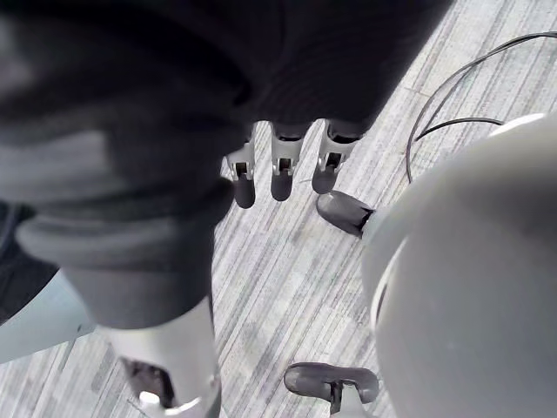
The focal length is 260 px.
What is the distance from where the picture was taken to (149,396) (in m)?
0.067

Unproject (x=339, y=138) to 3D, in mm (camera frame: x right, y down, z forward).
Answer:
(34, -41, 132)

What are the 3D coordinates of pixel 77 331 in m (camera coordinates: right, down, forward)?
(-0.460, 0.262, 0.621)

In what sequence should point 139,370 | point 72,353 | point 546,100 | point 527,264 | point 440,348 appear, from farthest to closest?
point 72,353 > point 546,100 > point 440,348 > point 527,264 > point 139,370

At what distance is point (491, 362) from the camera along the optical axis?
10.4 centimetres

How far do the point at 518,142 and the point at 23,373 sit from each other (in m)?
1.214

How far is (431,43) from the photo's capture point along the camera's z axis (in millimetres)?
564

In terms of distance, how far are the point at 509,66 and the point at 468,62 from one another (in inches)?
3.12

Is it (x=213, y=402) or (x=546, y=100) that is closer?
(x=213, y=402)

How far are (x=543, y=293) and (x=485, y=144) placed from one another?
0.101 metres

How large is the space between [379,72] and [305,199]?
0.540 metres

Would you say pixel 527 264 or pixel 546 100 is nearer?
pixel 527 264

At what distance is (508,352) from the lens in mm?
98

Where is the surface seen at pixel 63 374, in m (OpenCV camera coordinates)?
(-0.595, 0.440, 0.748)

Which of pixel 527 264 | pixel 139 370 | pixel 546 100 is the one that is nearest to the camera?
pixel 139 370

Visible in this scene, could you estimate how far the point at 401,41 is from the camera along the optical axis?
0.198ft

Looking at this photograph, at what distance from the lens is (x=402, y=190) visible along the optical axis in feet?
1.851

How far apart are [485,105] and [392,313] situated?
1.997 feet

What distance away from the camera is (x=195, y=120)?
1.88 inches

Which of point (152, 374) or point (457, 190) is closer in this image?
point (152, 374)

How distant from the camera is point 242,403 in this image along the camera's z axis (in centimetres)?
61.7

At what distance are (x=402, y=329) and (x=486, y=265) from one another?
58mm

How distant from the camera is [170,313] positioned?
61mm
